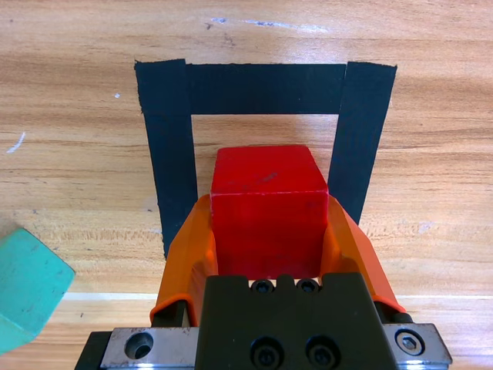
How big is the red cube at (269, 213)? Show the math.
True span ~ 5.5 cm
Edges: (267, 146), (271, 277)
Apparent span = sqrt((271 - 267)**2 + (277 - 146)**2) = 131 px
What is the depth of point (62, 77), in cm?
12.0
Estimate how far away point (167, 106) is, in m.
0.126
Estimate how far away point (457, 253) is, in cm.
16.6
